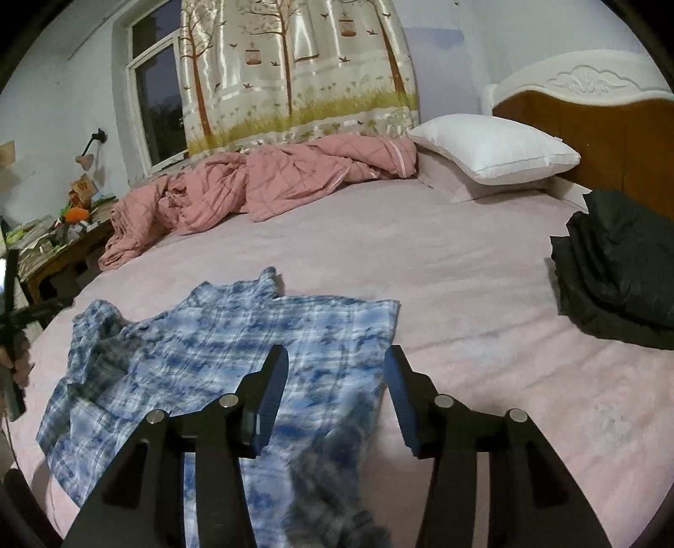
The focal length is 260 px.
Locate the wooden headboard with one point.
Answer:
(589, 126)

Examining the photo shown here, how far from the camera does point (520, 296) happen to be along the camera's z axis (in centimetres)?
28.6

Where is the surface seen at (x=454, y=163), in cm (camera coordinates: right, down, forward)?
(40.9, -41.6, 75.8)

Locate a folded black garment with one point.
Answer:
(618,269)

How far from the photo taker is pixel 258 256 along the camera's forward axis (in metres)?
0.596

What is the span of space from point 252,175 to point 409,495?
110.7 cm

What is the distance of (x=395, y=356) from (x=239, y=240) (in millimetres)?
711

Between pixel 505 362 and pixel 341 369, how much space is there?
0.169 m

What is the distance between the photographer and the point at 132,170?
129.3 cm

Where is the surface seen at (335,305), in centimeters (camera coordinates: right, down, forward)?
(0.0, 2.8, 35.8)

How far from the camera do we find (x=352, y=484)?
0.147m

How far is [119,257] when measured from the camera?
35.17 inches

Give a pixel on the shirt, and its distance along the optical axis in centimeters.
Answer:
[210,350], 32.2 centimeters

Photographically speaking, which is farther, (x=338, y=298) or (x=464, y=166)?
(x=464, y=166)

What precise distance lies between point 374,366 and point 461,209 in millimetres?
531

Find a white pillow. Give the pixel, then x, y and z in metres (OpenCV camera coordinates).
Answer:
(493,156), at (0.397, -0.323, 0.508)

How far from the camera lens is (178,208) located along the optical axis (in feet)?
3.367

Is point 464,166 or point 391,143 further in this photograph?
point 391,143

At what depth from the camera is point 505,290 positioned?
305mm

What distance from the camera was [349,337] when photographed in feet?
0.974

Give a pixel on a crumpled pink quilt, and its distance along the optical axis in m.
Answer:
(261,189), 0.969 m

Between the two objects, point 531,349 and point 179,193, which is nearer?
point 531,349
